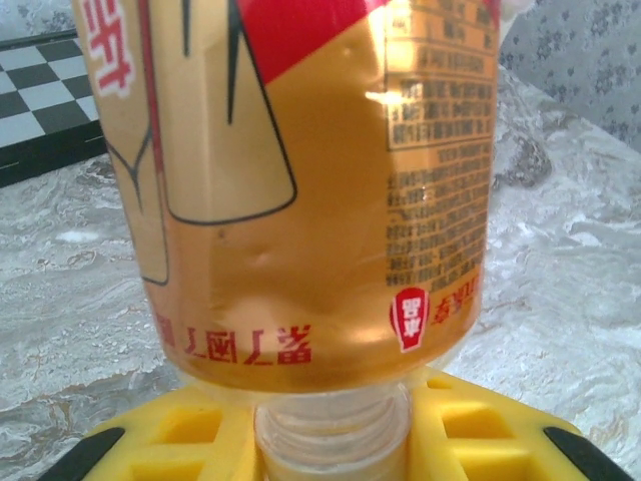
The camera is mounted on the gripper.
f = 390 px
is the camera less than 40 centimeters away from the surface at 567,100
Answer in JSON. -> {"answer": false}
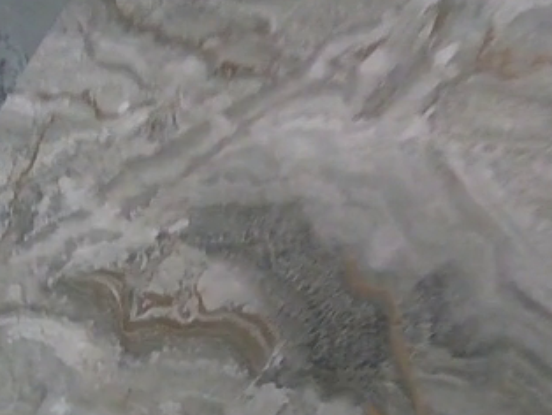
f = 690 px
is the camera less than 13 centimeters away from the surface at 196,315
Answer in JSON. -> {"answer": false}
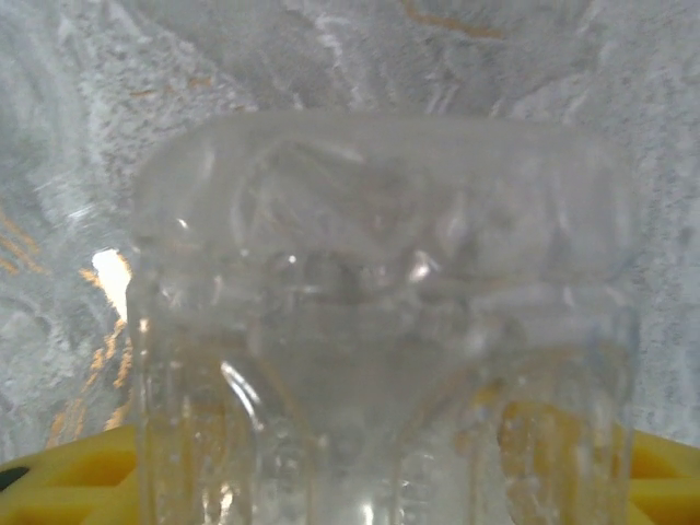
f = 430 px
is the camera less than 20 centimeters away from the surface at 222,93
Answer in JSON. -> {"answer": true}
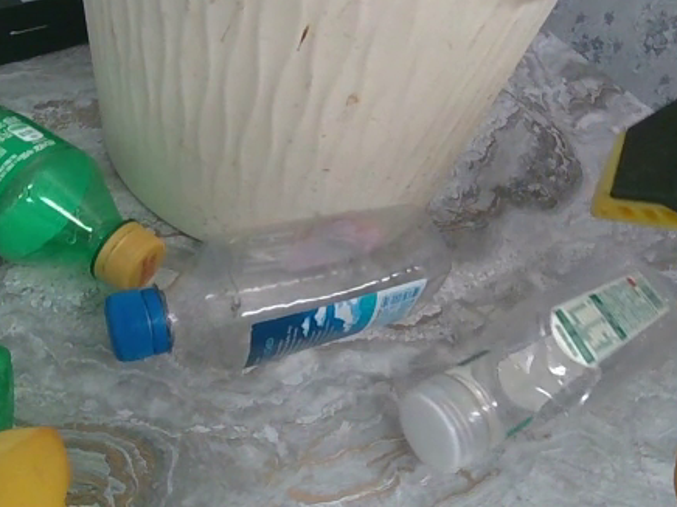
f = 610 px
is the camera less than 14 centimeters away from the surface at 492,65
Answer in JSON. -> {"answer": false}
